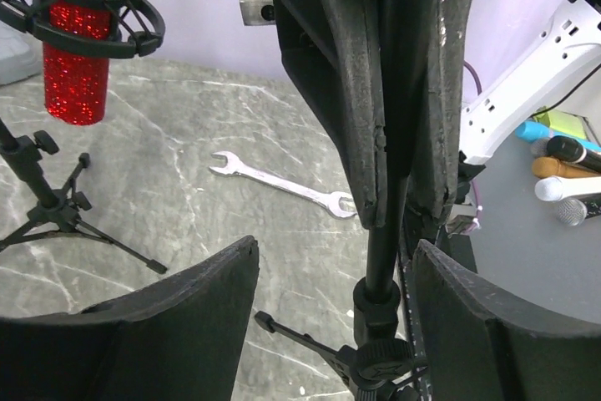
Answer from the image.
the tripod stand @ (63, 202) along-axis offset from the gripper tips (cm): 15
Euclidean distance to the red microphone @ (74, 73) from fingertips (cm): 24
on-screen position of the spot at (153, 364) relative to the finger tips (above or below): below
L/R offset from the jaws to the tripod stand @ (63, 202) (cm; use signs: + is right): -29
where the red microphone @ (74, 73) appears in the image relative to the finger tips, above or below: above
